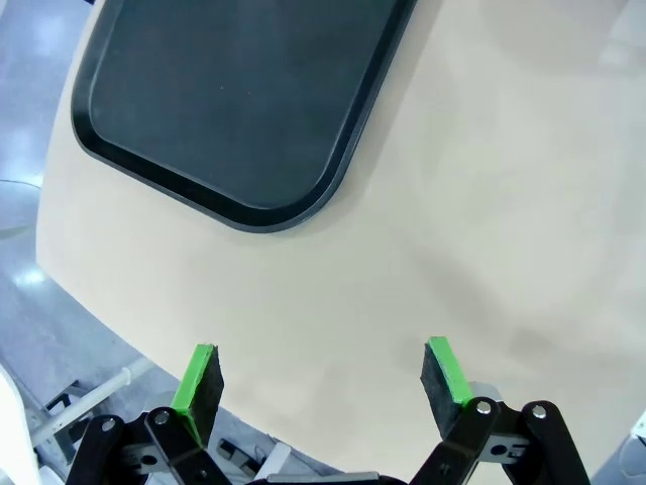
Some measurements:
**Question:** For this image, determine the depth of point (610, 308). Reply in plain English.
**Answer:** Estimated at 19 cm.

**Question:** In this photo, does point (553, 196) lie less than 30 cm from the point the shot was taken from?
**Answer:** Yes.

**Question:** i need the depth for point (226, 371)
Reply in plain English.
**Answer:** Its depth is about 27 cm.

**Question:** please estimate depth for point (576, 222)
Reply in plain English.
**Answer:** 19 cm, roughly.

**Question:** Tell me how much more distant point (282, 388) is than point (492, 169). Reply in plain English.
**Answer:** Close to 6 cm.

**Question:** If you stretched a string from point (487, 236) straight to point (553, 196), how long would it be? Reply in plain English.
**Answer:** roughly 5 cm

**Question:** Say whether point (487, 236) is located less than 10 cm from the camera that shot this.
**Answer:** No.

**Question:** Judging from the image, how far is point (610, 308) from point (282, 388)? Reply in plain English.
**Answer:** 24 cm

